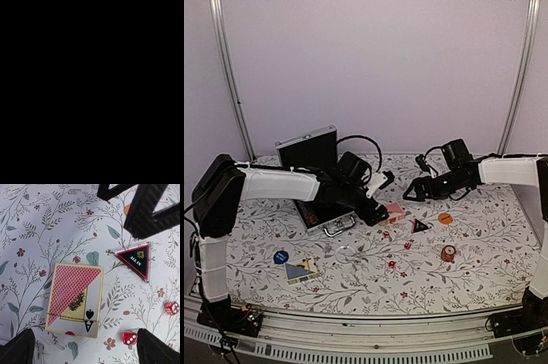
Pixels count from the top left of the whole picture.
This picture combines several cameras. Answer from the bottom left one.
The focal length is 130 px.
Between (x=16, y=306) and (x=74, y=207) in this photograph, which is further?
(x=74, y=207)

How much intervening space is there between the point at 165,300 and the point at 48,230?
0.738 ft

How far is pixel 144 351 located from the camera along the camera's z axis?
8.0cm

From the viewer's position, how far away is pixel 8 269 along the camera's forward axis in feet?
0.617

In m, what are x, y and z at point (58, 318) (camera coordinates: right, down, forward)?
(-0.038, 0.054, 0.147)

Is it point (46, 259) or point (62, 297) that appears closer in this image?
point (62, 297)

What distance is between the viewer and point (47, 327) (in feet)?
0.470

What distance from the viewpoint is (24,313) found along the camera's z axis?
16.7cm

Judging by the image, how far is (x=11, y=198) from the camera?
0.244 metres

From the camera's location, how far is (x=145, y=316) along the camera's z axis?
0.539ft

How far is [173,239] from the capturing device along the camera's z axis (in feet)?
0.655

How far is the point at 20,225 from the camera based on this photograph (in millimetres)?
214

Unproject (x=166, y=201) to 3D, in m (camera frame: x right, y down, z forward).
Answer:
(0.184, -0.170, 0.231)

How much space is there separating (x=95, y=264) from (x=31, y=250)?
109 mm

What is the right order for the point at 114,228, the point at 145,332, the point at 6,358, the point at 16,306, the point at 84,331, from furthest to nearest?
the point at 114,228
the point at 16,306
the point at 84,331
the point at 145,332
the point at 6,358

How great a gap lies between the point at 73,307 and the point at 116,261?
9.2cm

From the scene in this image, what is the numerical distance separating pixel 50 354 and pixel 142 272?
0.178 m
